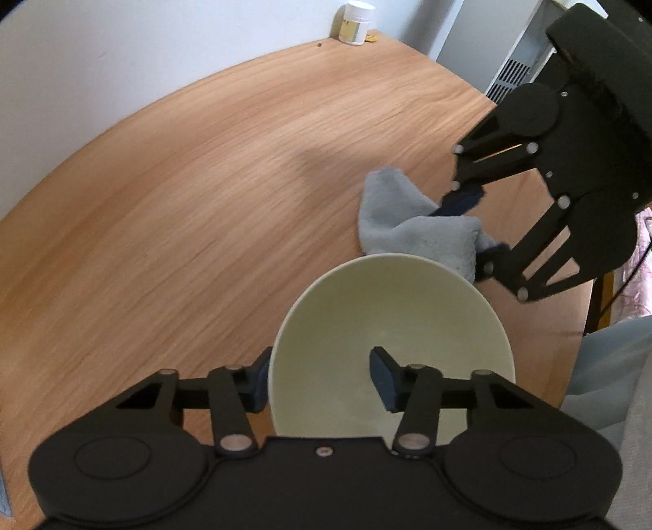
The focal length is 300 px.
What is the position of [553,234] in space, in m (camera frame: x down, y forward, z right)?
(-0.022, 0.128, 0.124)

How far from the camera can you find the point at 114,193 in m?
0.187

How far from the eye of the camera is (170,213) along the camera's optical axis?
187 millimetres

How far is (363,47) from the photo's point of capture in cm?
33.4

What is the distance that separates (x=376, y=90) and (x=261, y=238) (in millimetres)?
225

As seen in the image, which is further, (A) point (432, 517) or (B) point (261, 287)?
(B) point (261, 287)

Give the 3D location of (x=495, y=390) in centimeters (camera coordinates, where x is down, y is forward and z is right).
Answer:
(3.5, 7.7, 5.3)

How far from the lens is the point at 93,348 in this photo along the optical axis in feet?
0.463

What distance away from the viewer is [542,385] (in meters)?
0.174

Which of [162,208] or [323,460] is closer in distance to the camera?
[323,460]

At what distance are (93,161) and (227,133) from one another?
0.127 meters

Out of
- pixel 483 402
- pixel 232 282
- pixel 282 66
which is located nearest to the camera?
pixel 483 402

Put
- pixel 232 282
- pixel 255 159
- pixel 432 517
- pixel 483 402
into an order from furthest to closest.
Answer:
pixel 255 159
pixel 232 282
pixel 483 402
pixel 432 517

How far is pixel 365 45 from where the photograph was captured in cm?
34.1

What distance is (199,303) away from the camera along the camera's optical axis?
6.51 inches

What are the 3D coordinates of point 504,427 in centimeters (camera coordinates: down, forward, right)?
(3.6, 5.6, 4.3)

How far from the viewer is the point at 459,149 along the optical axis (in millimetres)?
178

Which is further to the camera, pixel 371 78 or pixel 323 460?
pixel 371 78

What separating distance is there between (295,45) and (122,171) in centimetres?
27.5

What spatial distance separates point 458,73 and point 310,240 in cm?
53.3

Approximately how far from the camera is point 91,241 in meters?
0.168

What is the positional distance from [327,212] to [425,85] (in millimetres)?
256

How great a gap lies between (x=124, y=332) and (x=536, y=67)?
695 mm
